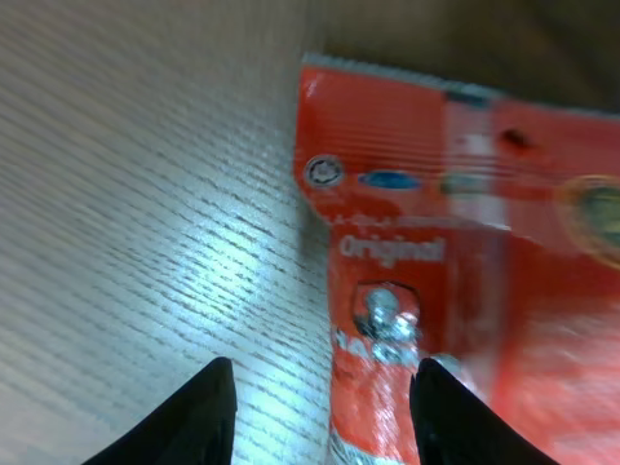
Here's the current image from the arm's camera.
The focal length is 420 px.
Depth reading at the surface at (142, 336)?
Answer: 14.7 cm
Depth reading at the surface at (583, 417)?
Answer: 10.1 cm
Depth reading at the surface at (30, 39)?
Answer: 12.3 cm
